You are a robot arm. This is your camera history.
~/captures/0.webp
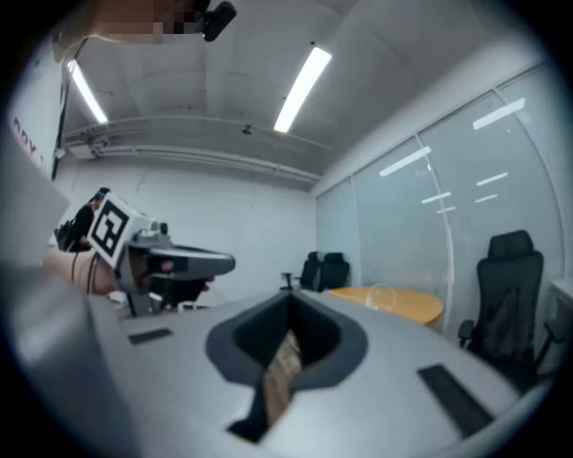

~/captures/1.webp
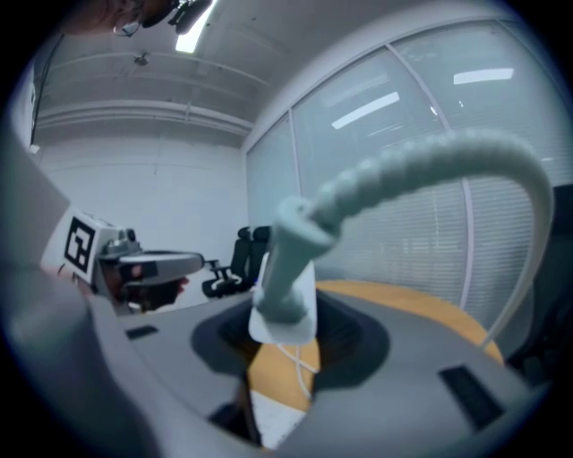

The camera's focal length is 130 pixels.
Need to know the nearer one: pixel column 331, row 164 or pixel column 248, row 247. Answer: pixel column 331, row 164
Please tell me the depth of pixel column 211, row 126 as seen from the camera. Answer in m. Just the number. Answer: 1.51
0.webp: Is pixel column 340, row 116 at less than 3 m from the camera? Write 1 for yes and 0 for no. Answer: 1
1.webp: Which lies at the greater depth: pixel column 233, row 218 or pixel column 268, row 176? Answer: pixel column 233, row 218
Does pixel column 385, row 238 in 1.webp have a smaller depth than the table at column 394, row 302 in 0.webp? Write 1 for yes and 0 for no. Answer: 1
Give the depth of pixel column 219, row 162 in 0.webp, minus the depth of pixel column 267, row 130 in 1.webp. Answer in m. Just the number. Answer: 0.66
